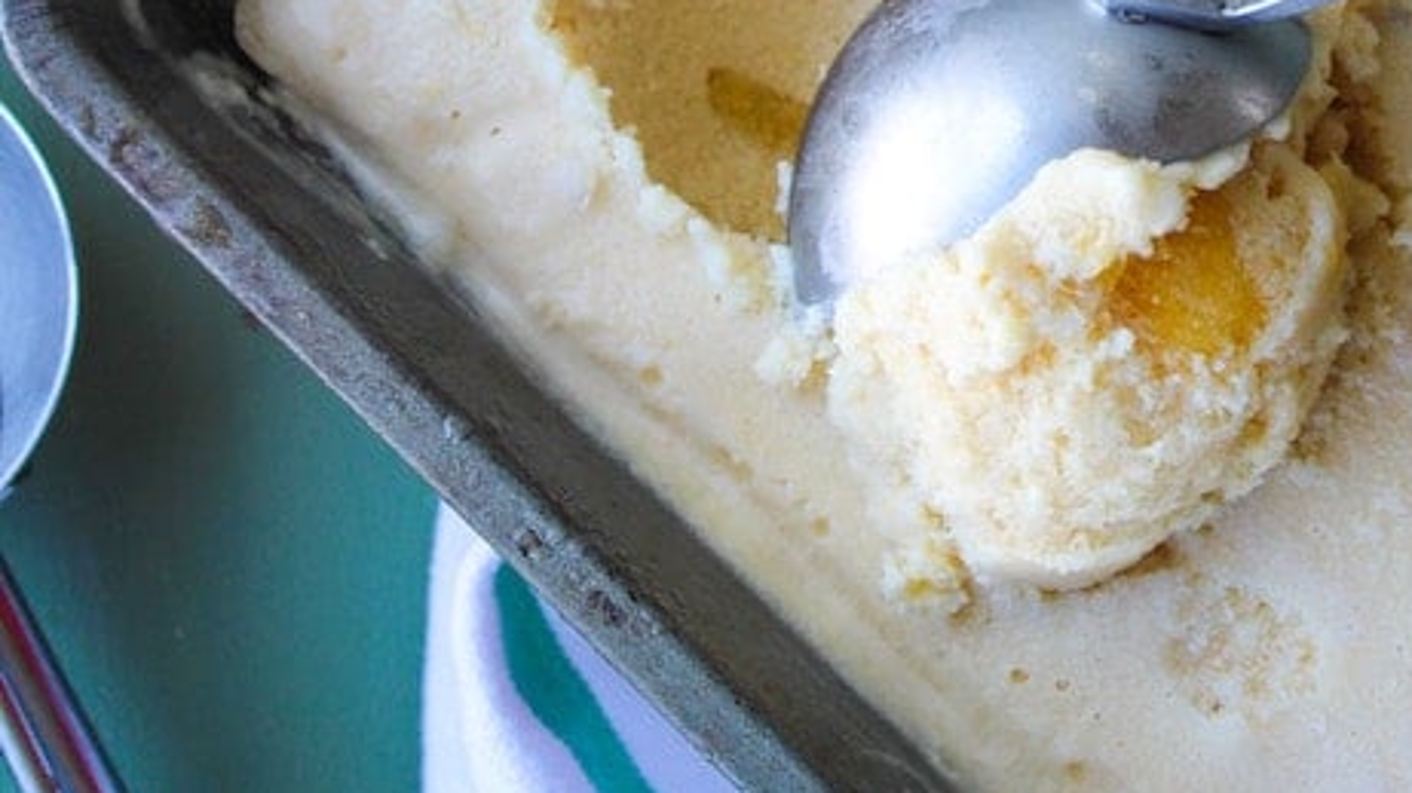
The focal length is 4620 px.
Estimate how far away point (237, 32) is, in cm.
47.2
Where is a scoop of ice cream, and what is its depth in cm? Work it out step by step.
Position in the image: (1104, 350)
Opposite edges: (886, 518), (1373, 44)
Span in pixels = √((1373 - 886)² + (518 - 44)²) = 680 px
Real span ≈ 6.7 cm
Distance = focal length · real span / span in pixels = 4620 · 6.7 / 680 = 45.5 cm
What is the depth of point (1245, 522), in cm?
46.5
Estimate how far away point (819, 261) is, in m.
0.464
